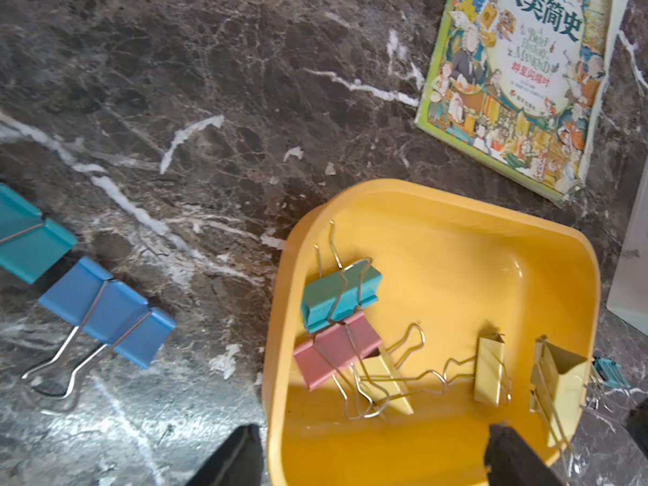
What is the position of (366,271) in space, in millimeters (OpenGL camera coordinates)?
(28, -17, -225)

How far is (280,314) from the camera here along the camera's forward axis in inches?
6.64

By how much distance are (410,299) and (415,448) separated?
9.3cm

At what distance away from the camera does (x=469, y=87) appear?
0.260 meters

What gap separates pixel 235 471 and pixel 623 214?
46.0 centimetres

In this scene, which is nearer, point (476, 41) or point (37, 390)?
point (37, 390)

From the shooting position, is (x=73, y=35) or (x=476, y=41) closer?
(x=73, y=35)

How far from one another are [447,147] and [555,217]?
0.146 metres

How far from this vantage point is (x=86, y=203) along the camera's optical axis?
0.187 m

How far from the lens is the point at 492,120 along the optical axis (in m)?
0.269

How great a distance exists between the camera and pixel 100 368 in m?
0.194

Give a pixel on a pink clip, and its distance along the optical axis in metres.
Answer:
[334,346], 0.222 metres

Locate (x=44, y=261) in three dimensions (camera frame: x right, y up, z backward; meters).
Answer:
(-0.116, -0.007, -0.171)

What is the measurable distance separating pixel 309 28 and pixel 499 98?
0.158 meters

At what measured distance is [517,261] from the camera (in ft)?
0.952

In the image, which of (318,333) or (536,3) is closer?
(318,333)

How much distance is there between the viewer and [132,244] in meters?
0.195

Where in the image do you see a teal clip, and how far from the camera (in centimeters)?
(339, 291), 21.5 centimeters

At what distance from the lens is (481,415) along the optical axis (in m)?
0.282
